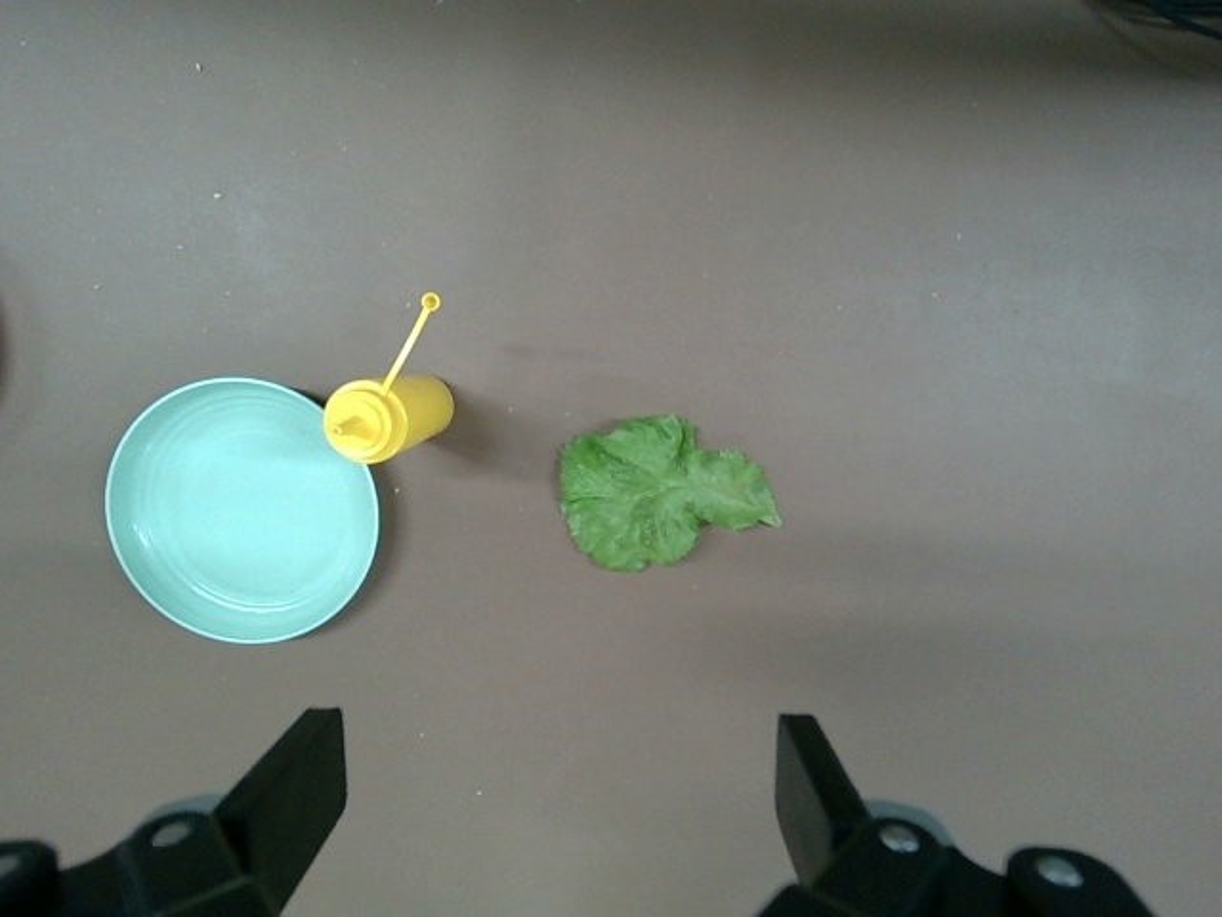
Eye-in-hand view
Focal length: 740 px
1. width of the green lettuce leaf? Round it.
6 inches.
2. At what distance from the camera does the mint-green plate appear? Round it.
22 inches.
3. How far is the mint-green plate at 239,520 located from the green lettuce leaf at 638,486? Round it.
12 inches.
